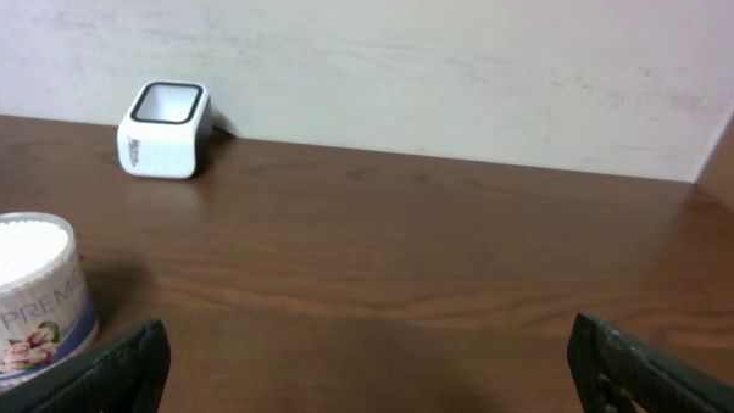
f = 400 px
Query: What's the range from the camera to the spot at pixel (238, 398)? Reply in plain English.
Result: 9.9 inches from the camera.
Query: For this image, determine the depth of the spot at pixel (109, 189). Reply in plain English.
Result: That's 17.5 inches.
Query: How far apart, point to point, are the spot at pixel (627, 197) and the spot at pixel (238, 398)? Reply in plain English.
Result: I'd say 22.8 inches.
Query: depth from camera for the spot at pixel (96, 150)
Reply in plain English.
Result: Maybe 20.7 inches.
Query: Need depth of the spot at pixel (688, 43) from the camera. Reply in plain English.
Result: I'd say 21.6 inches.
Query: Quick one: depth of the spot at pixel (726, 74)? Reply in plain English.
Result: 22.5 inches from the camera.
Query: Would you say the spot at pixel (495, 409) is behind the spot at pixel (627, 197), depth-wise, from the camera's view?
Result: no
